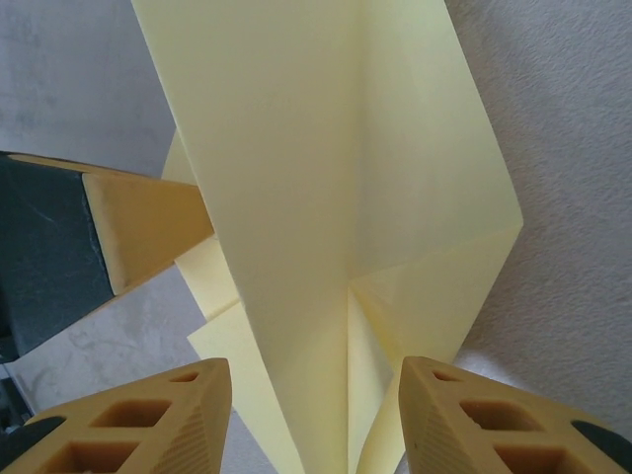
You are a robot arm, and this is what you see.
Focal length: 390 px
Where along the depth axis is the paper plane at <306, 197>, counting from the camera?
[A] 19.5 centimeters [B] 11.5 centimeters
B
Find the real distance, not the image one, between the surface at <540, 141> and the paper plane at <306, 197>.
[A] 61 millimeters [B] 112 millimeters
A
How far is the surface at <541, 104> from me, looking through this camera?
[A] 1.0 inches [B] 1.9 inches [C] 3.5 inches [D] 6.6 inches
C
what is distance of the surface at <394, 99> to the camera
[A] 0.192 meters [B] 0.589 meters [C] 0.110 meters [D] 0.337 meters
C
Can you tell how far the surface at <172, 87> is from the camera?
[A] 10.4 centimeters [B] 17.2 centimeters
A
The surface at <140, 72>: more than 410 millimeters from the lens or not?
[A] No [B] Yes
A
